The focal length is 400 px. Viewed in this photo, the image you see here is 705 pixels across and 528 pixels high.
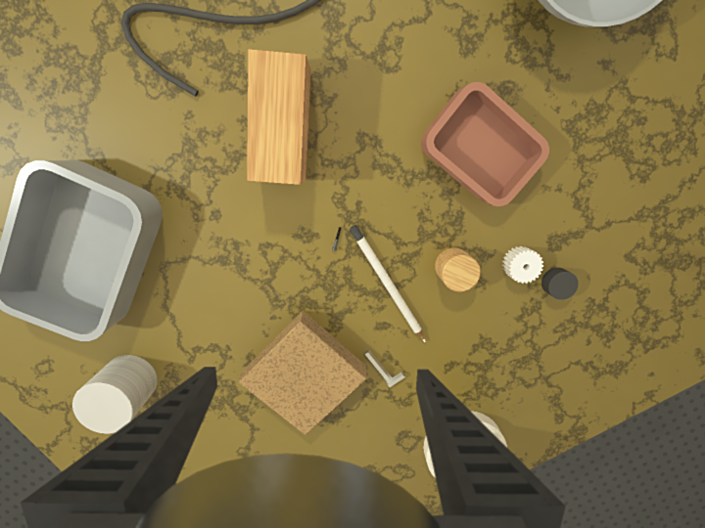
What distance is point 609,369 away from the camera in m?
0.444

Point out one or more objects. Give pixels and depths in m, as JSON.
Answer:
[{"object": "pen", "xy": [386, 281], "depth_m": 0.400}, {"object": "hex key", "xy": [383, 371], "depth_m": 0.428}, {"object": "tray", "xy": [485, 145], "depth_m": 0.374}, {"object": "cylinder", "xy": [457, 269], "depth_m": 0.375}, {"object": "box", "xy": [304, 374], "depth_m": 0.401}, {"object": "bolt", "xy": [336, 241], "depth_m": 0.392}]

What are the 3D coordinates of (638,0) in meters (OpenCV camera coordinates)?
(0.227, -0.209, 0.320)

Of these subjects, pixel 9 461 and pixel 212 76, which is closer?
pixel 212 76

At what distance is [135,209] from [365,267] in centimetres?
21.2

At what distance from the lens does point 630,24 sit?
0.353 meters

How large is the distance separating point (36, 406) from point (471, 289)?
478mm

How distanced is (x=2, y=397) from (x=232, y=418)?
0.242 meters

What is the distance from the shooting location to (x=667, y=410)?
1233mm

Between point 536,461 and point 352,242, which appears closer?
point 352,242

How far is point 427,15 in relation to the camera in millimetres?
346

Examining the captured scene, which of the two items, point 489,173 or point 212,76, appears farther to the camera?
point 489,173

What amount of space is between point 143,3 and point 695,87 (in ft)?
1.604

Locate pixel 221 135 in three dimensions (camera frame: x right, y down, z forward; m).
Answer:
(-0.119, -0.117, 0.367)

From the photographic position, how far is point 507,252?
40.5 centimetres

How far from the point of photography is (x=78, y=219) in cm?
38.0

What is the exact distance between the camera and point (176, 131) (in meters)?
0.365

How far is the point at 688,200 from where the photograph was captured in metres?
0.397
